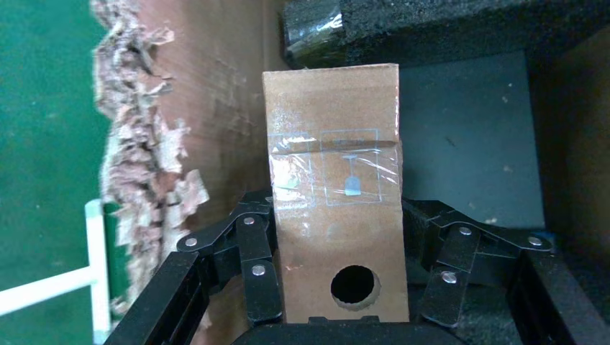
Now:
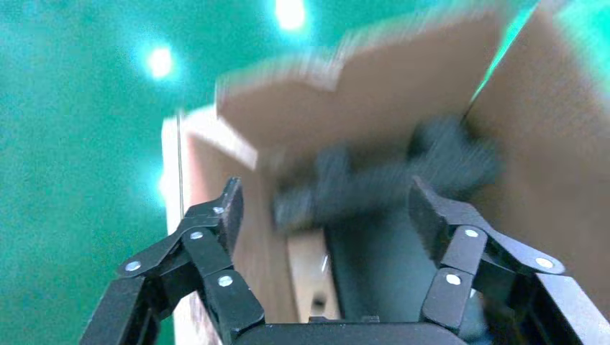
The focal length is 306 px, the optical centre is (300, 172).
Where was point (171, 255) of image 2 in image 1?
on the gripper
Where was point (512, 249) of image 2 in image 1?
on the gripper
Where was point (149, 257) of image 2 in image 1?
on the gripper
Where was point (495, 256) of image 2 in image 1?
on the gripper
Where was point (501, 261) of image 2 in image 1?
on the gripper
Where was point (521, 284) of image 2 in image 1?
on the gripper
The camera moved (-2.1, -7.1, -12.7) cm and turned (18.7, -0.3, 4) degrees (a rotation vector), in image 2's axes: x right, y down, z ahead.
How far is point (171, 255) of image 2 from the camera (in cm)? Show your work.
In image 1: it moves with the camera, so can't triangulate
Depth by eye ≈ 10.9 cm
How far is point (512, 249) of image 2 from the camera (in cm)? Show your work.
In image 1: it moves with the camera, so can't triangulate
Depth by eye ≈ 10.5 cm
